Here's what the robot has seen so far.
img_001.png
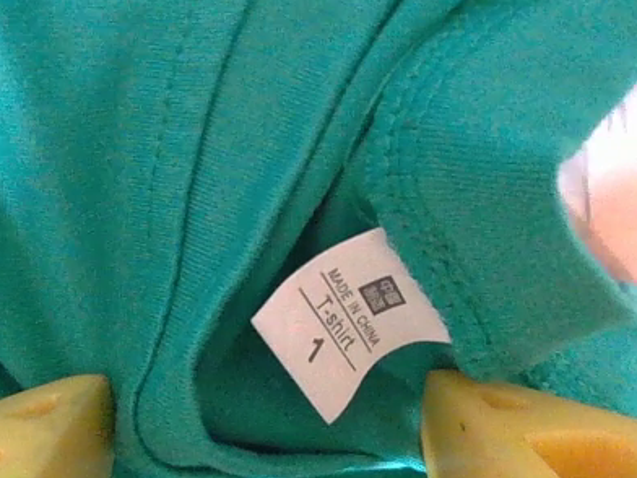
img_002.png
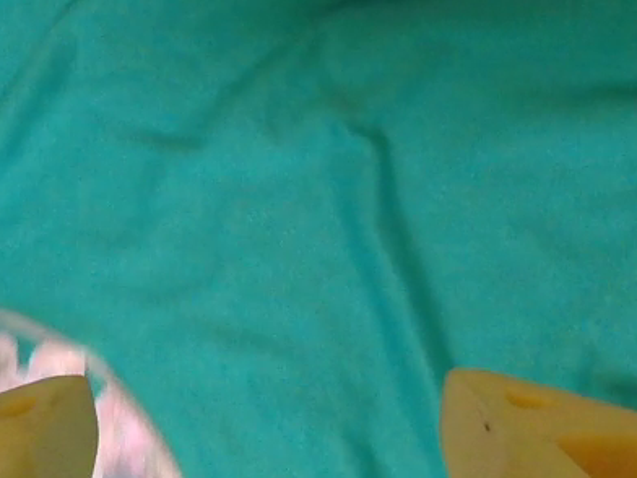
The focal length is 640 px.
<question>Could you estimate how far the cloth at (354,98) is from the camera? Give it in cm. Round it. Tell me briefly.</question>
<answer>17 cm from the camera.</answer>
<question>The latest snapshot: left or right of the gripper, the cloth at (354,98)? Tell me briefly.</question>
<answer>Right, as far as I can tell.</answer>
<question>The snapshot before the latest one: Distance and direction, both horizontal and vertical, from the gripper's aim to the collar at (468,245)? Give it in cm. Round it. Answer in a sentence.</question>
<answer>Move 2 cm right and 3 cm up.</answer>
